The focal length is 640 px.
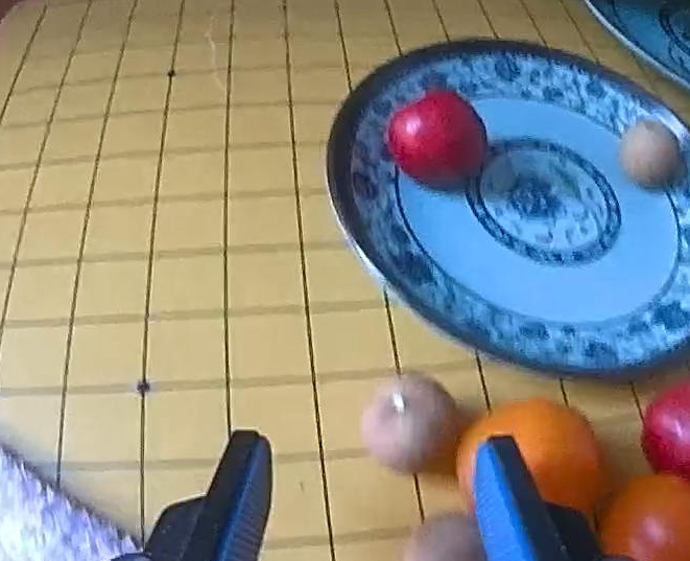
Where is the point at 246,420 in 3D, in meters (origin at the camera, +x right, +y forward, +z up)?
(-0.026, 0.166, -0.037)

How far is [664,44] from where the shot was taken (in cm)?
27.5

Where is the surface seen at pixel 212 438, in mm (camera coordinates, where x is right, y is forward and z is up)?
(-35, 163, -41)

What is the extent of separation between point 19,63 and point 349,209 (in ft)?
0.57

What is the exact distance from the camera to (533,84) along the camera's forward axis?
0.24 m

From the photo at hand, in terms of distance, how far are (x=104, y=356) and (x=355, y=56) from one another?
157mm

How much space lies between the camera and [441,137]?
0.19 m

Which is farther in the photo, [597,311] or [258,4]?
[258,4]

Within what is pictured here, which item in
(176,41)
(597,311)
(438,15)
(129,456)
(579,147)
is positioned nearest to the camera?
(129,456)

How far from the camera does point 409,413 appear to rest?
146 millimetres

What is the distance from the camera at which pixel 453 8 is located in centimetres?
28.0

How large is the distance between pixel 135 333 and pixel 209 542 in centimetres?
10.5

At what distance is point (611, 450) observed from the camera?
0.545 feet

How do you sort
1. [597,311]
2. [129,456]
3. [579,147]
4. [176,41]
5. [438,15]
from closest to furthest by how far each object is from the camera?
[129,456] < [597,311] < [579,147] < [176,41] < [438,15]

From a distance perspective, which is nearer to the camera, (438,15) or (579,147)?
(579,147)

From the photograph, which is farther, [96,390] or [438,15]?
[438,15]

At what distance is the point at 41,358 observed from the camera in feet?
0.56

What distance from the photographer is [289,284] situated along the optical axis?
0.19 metres

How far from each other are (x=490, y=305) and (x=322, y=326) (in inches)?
1.95

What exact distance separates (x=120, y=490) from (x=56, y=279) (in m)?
0.07

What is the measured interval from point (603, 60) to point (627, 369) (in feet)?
0.56

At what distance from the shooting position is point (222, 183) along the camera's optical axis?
21.1cm

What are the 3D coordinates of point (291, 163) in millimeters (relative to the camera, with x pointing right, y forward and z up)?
(-18, 218, 40)
